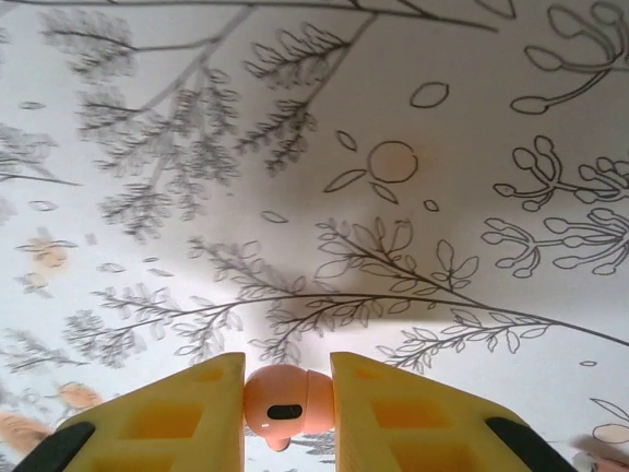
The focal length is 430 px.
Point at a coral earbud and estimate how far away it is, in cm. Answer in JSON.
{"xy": [287, 400], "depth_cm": 8.8}
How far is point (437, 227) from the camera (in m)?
0.085
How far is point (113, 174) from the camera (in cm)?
9.7
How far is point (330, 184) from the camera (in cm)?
8.5
